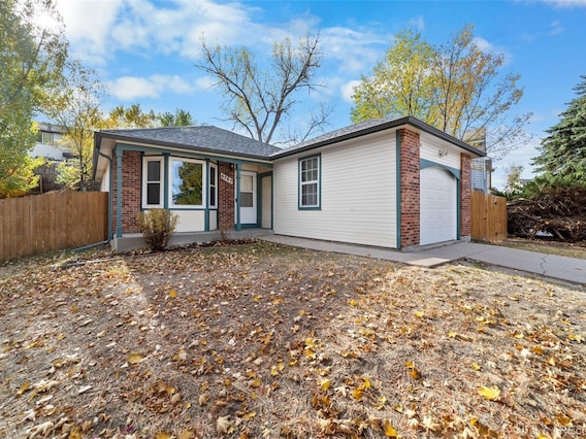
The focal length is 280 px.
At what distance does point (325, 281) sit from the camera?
437 centimetres

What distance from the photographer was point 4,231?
22.6 feet

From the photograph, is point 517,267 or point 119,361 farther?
point 517,267

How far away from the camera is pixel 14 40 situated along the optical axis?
11607 millimetres

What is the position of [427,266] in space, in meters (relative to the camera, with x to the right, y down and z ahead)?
(2.62, 0.91, 5.33)

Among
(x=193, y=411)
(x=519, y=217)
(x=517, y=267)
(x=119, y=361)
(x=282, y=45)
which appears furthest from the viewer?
(x=282, y=45)

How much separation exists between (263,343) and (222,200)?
8.14 meters

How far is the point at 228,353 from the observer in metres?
2.49

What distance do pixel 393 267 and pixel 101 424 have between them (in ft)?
15.6

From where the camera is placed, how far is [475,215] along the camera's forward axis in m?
9.78

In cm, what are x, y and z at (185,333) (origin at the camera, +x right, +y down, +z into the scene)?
(-111, 117, 286)

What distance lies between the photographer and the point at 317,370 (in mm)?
2244

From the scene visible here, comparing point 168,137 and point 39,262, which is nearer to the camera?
point 39,262

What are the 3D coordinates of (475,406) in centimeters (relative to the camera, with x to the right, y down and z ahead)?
(121, 125, 182)

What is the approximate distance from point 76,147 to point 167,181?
1455 cm

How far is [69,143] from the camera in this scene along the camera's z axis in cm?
1912

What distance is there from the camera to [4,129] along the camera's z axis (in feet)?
36.1

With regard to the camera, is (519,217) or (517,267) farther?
(519,217)

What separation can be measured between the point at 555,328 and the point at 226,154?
874cm

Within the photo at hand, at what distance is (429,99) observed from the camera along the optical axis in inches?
650

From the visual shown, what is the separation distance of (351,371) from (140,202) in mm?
8547

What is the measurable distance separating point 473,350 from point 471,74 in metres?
17.9

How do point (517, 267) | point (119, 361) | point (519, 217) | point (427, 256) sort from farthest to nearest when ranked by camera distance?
point (519, 217) > point (427, 256) > point (517, 267) > point (119, 361)
